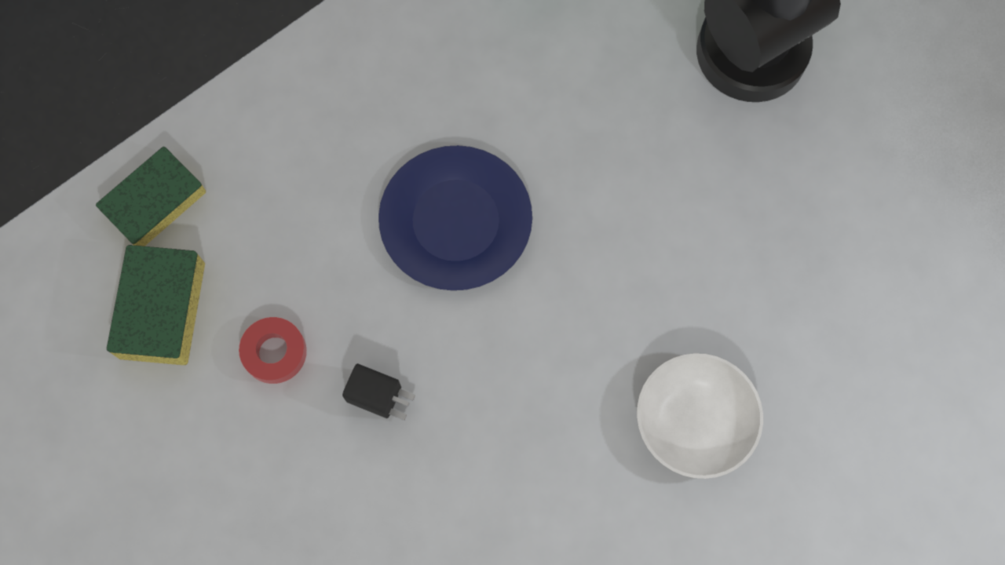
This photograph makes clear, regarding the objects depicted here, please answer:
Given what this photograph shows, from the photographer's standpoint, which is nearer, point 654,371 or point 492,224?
point 654,371

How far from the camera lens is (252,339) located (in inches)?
46.79

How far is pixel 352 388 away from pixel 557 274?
0.823 ft

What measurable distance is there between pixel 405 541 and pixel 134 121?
4.026 feet

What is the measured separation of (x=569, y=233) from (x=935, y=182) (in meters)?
0.405

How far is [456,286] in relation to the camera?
3.972 ft

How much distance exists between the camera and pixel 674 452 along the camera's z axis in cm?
116.9

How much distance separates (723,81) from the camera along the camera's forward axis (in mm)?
1263

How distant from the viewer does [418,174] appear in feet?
4.098

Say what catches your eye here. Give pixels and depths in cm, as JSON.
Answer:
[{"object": "plate", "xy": [455, 217], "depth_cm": 124.3}, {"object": "sponge", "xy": [156, 305], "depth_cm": 117.8}]

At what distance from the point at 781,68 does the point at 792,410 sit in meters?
0.372

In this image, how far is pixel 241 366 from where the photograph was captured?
1.200 meters

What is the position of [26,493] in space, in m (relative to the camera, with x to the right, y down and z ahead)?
(-0.480, 0.213, 1.162)

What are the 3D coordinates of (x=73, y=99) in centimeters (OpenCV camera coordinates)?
(-78.1, -33.4, 209.9)

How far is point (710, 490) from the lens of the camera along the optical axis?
45.88 inches

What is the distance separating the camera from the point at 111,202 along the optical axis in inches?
48.12

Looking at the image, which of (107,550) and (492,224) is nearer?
(107,550)
